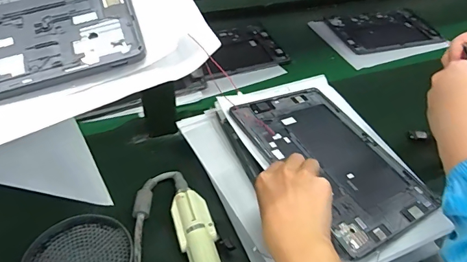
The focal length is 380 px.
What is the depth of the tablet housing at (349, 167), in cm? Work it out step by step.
Opposite edges: (280, 94), (399, 236)
True size ≈ 24.5 cm
Size in pixels = √((399 - 280)² + (236 - 94)²) = 185 px
Distance = focal length × true size / size in pixels = 380 × 24.5 / 185 = 50.3 cm
